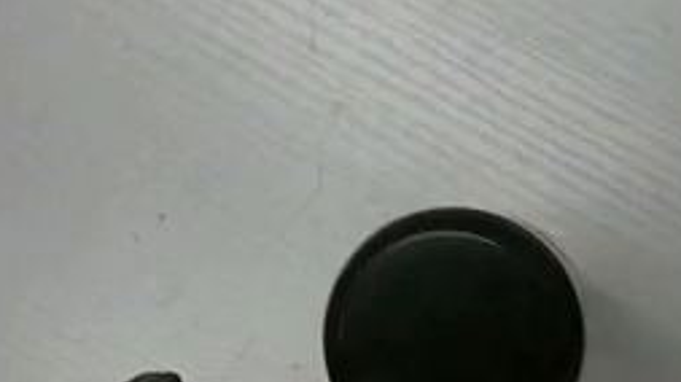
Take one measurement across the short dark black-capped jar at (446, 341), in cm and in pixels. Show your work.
Physical size ≈ 5.2 cm
Edge pixels: (324, 341), (582, 341)
Apparent size = 582 − 324 = 258 px
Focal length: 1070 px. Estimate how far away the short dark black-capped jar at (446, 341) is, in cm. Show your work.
Depth = focal length × physical size / apparent size = 1070 × 5.2 / 258 = 21.6 cm
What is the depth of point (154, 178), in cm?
26.8
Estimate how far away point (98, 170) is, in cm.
26.9
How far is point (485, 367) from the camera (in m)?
0.21
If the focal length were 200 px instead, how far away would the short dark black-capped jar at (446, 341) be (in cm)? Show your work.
Depth = focal length × physical size / apparent size = 200 × 5.2 / 258 = 4.0 cm
